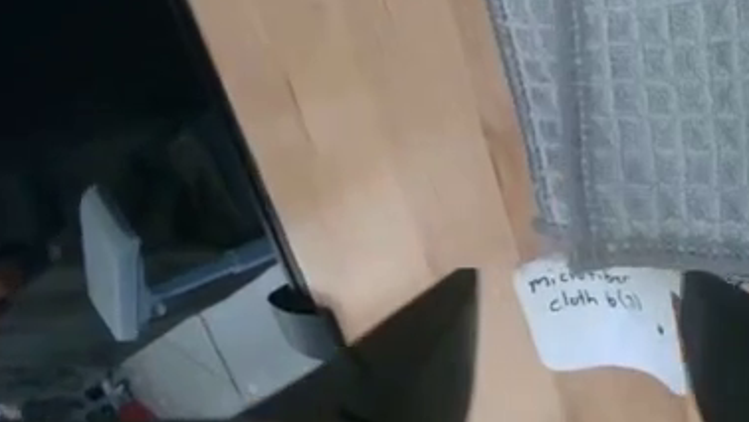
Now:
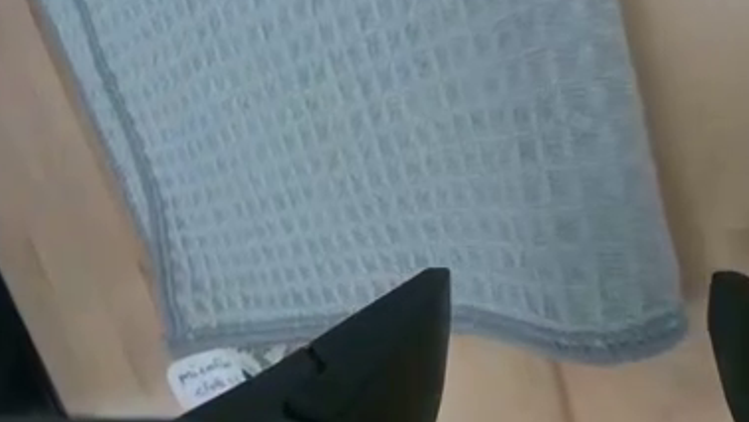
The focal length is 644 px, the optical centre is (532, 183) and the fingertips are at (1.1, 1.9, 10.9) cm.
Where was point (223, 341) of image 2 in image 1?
[667, 261]
